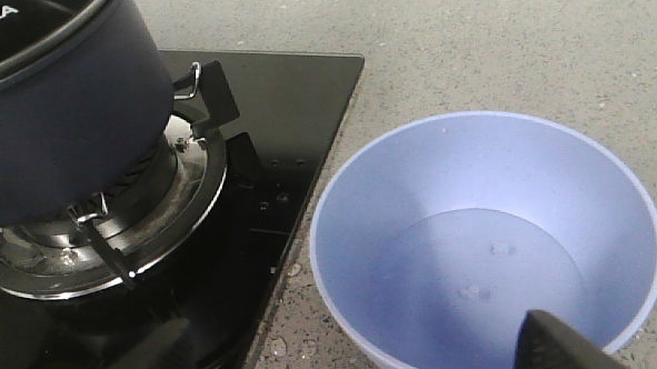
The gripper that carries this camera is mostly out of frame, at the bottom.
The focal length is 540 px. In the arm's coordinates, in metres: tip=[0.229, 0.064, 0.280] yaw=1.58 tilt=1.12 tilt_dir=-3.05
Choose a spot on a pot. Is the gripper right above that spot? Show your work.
Pot: pixel (87, 87)
Going straight down, the gripper lands: below the image
Gap right in the image ~ -0.133 m
Gap up in the image ~ 0.169 m
Image right, in the arm's axes = (cos(yaw), sin(yaw)) = (cos(1.58), sin(1.58)) = (-0.009, 1.000)
Image up, in the arm's axes = (-sin(yaw), cos(yaw)) = (-1.000, -0.009)
Move = gap right * image right + gap up * image up = -0.133 * (-0.009, 1.000) + 0.169 * (-1.000, -0.009) = (-0.168, -0.135) m
Target = tip + move = (0.229, 0.064) + (-0.168, -0.135) = (0.061, -0.071) m
Distance to move = sqrt((-0.168)**2 + (-0.135)**2) = 0.216 m
Lined up (within 0.02 m)? 0.216 >= 0.02, so no
